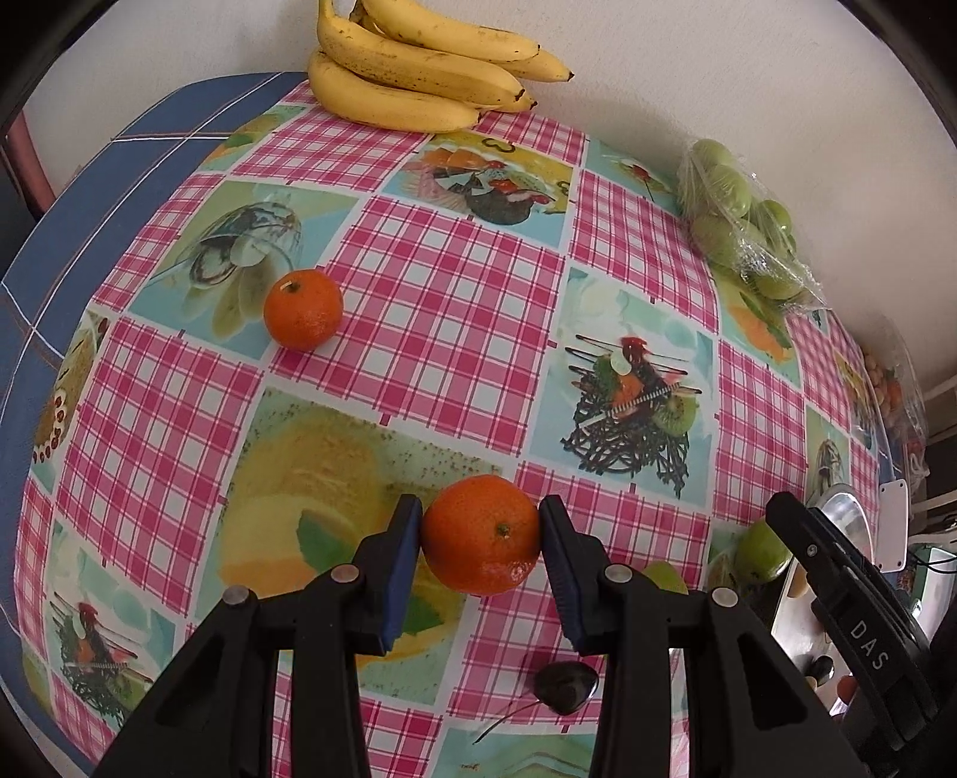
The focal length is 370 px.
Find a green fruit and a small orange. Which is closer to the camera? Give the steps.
Green fruit: pixel (762, 558), depth ≈ 14.9 cm
Small orange: pixel (479, 528), depth ≈ 10.2 cm
Comparison: 10.2 < 14.9
Closer to the camera: small orange
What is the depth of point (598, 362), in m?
0.187
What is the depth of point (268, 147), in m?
0.193
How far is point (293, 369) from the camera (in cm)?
15.3
